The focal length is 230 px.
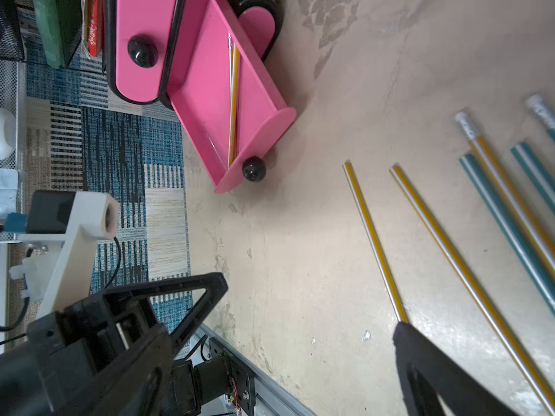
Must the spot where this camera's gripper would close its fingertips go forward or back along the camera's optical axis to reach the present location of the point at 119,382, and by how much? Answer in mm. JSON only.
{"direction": "back", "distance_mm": 27}

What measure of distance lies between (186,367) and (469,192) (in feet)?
1.654

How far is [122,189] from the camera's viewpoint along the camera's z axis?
68.9cm

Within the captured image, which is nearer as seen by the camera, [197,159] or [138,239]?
[197,159]

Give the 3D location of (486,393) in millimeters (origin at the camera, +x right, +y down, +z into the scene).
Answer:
(55, 46, 61)

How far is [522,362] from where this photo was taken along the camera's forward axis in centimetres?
13.5

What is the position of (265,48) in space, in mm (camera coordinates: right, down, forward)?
(-17, -206, 322)

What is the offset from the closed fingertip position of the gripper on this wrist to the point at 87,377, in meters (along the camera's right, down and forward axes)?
(-0.103, 0.034, 0.031)

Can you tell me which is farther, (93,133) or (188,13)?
(93,133)

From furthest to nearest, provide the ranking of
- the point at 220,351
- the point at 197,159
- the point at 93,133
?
the point at 93,133 > the point at 197,159 > the point at 220,351

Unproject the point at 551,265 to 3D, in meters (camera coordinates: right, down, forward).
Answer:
(0.147, 0.029, 0.123)

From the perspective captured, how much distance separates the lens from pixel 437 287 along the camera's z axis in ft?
0.564

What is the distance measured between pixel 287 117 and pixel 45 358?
0.802 ft

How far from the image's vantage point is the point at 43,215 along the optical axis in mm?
165

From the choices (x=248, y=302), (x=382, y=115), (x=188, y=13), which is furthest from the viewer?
(x=248, y=302)

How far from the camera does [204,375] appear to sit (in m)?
0.442

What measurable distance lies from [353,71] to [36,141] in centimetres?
77.5

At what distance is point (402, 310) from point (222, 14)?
1.022ft

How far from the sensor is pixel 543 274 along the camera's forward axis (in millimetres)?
125

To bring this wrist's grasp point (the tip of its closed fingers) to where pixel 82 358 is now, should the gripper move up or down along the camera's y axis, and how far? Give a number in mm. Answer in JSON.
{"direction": "down", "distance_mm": 26}

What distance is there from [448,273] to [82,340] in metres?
0.234

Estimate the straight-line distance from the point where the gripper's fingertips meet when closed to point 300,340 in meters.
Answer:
0.236

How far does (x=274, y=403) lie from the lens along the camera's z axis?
0.361 metres

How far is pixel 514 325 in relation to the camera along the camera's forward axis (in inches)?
5.46

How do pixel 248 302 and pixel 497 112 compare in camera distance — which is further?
pixel 248 302

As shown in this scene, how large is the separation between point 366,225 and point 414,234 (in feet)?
0.130

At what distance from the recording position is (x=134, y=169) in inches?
27.96
